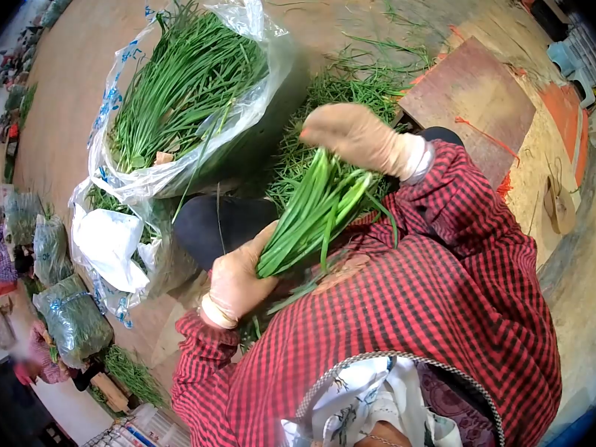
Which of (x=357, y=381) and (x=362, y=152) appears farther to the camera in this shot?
(x=362, y=152)

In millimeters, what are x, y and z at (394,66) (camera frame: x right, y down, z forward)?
(368, -602, 665)

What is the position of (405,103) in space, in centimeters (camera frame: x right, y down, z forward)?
(24.0, -27.0, 42.0)

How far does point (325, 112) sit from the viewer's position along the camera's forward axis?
9.44 inches

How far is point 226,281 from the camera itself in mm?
287

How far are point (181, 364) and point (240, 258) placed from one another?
21.1 cm

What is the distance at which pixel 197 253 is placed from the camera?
394 mm

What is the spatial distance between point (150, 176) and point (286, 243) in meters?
0.322

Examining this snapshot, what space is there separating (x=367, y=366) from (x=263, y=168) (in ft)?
1.967

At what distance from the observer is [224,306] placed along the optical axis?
0.276 m

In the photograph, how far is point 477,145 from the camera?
395mm

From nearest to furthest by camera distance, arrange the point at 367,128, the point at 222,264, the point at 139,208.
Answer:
the point at 367,128
the point at 222,264
the point at 139,208

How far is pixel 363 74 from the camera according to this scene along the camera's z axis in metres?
0.690

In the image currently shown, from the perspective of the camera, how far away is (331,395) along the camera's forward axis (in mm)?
156

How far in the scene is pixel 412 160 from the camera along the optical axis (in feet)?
0.732

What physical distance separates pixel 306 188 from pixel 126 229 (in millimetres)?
490

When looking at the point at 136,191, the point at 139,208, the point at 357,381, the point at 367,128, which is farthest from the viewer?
the point at 139,208

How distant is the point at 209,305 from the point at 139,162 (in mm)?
357

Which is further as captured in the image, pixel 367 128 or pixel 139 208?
pixel 139 208

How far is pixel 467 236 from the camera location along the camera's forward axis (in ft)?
0.714

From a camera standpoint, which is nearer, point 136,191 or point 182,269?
point 136,191

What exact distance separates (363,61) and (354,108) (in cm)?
68.7

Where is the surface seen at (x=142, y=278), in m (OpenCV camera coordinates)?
(-0.400, 0.140, 0.476)
